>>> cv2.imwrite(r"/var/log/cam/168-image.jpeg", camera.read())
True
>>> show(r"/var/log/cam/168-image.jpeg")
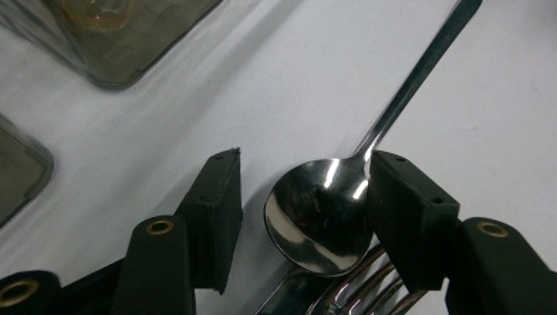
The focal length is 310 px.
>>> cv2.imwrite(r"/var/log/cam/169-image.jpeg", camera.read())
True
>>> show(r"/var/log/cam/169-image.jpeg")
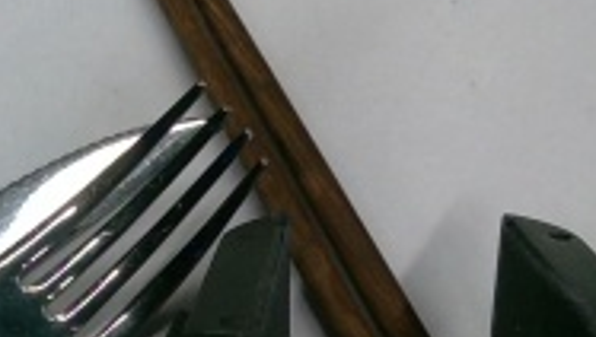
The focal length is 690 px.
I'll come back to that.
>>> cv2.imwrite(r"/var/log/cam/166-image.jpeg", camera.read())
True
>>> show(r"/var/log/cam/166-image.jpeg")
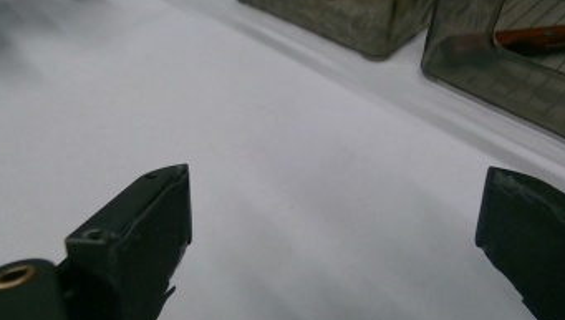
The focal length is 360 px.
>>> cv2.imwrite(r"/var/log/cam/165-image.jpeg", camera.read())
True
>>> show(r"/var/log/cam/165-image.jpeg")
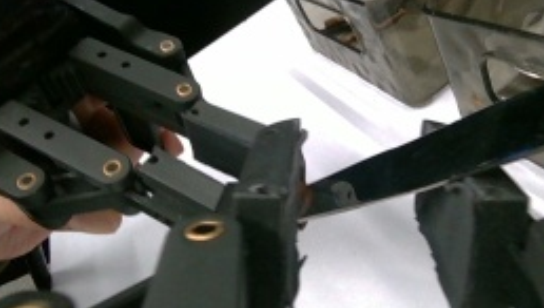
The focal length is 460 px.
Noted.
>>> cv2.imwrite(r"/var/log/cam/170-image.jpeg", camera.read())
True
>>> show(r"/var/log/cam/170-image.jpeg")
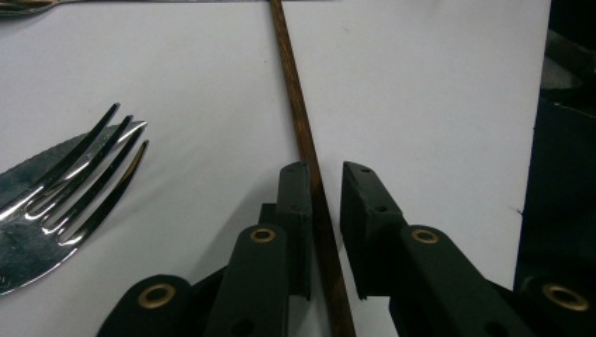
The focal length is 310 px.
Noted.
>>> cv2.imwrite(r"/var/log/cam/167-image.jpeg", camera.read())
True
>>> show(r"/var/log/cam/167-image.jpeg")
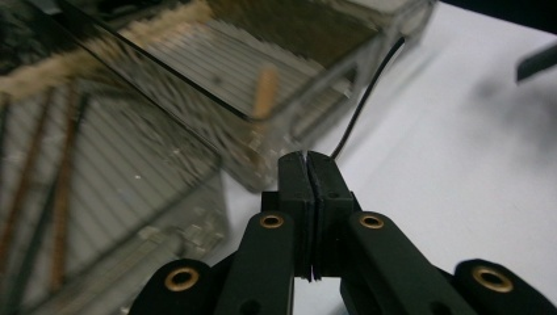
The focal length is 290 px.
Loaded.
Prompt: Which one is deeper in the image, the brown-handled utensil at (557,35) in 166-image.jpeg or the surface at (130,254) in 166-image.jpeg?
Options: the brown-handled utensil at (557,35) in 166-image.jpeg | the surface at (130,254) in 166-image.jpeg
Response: the brown-handled utensil at (557,35) in 166-image.jpeg

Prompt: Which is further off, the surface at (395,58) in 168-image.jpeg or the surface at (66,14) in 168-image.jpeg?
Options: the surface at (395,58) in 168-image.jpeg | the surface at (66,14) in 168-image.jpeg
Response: the surface at (395,58) in 168-image.jpeg

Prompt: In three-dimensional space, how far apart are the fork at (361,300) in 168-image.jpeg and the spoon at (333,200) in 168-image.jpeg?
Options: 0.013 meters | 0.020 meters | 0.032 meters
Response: 0.032 meters

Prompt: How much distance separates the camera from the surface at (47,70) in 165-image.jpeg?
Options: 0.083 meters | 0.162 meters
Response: 0.162 meters

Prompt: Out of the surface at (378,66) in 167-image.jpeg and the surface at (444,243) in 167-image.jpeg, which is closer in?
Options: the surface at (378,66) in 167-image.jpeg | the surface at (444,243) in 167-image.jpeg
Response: the surface at (444,243) in 167-image.jpeg

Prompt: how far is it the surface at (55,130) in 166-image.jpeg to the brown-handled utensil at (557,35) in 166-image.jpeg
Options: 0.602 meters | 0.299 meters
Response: 0.299 meters

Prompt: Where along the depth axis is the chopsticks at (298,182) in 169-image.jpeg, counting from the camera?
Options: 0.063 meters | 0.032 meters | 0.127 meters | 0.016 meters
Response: 0.127 meters

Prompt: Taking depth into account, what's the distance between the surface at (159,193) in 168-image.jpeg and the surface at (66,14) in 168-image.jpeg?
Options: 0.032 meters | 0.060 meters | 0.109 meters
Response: 0.060 meters

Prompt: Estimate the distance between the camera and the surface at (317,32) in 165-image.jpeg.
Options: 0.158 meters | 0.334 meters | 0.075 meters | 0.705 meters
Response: 0.334 meters

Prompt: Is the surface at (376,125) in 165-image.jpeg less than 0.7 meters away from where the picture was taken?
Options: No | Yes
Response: Yes

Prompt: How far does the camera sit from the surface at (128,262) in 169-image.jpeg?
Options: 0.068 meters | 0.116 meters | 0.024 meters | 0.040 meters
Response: 0.116 meters

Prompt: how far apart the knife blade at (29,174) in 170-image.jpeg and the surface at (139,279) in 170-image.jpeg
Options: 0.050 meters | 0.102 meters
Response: 0.050 meters

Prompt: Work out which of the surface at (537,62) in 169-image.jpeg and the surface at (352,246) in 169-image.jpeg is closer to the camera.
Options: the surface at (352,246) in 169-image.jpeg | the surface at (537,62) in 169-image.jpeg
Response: the surface at (352,246) in 169-image.jpeg

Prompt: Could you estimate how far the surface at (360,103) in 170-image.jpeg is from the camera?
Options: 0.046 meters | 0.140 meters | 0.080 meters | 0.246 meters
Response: 0.140 meters

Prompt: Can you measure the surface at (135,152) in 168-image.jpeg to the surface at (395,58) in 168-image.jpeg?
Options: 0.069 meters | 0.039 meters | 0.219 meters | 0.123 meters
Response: 0.123 meters

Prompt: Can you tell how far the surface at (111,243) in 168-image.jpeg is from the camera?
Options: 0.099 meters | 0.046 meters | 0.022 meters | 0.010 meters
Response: 0.099 meters

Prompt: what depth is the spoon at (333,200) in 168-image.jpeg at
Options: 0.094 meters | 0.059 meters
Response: 0.094 meters

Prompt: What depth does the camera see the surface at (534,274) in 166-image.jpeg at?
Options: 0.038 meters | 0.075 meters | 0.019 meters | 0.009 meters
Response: 0.075 meters

